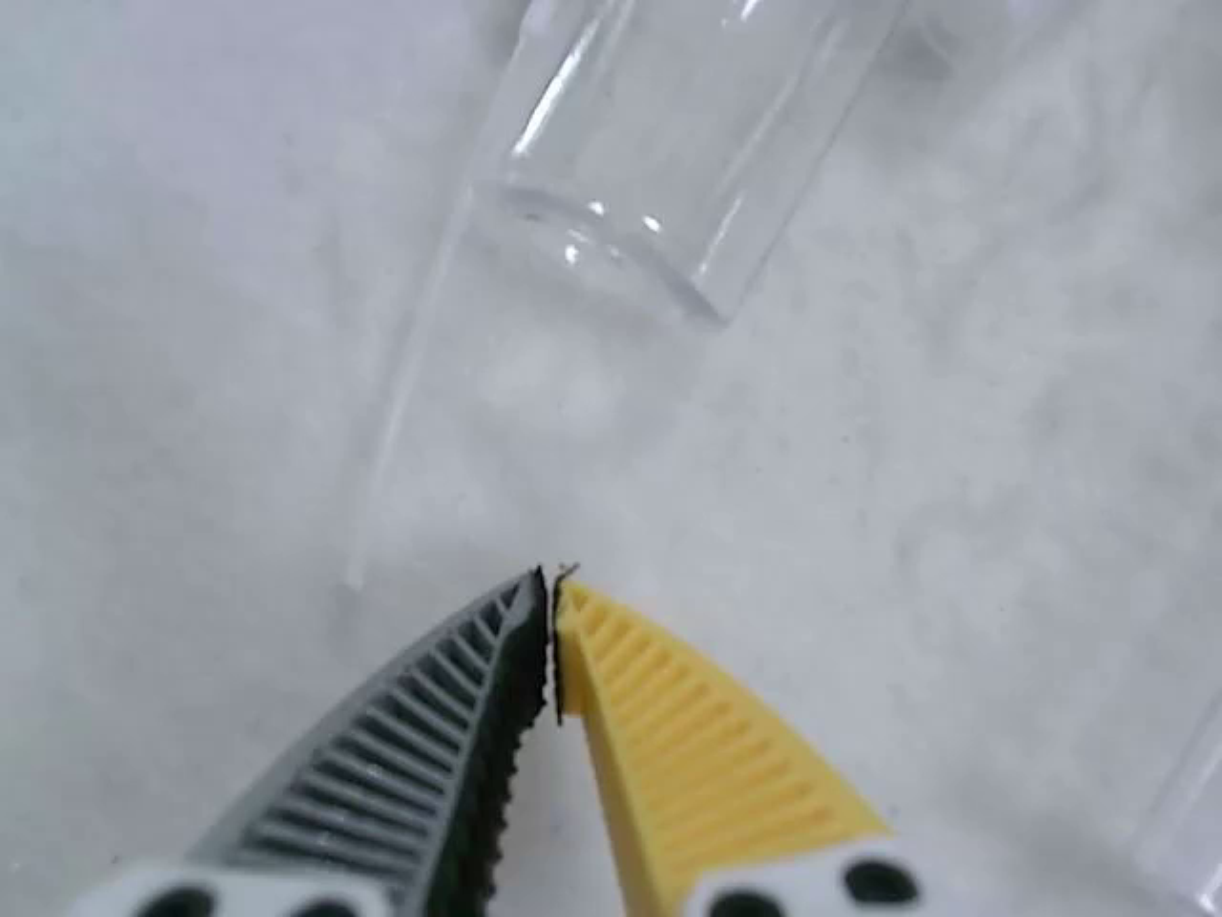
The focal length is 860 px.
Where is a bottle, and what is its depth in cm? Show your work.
Position in the image: (650, 155)
Edges: (513, 54), (815, 167)
Apparent span = sqrt((815 - 513)**2 + (167 - 54)**2) = 322 px
Real span ~ 5.9 cm
Distance from the camera = focal length * real span / apparent span = 860 * 5.9 / 322 = 15.8 cm
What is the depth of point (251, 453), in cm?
15.8
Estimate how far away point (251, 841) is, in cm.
8.2
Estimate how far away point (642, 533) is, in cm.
14.8
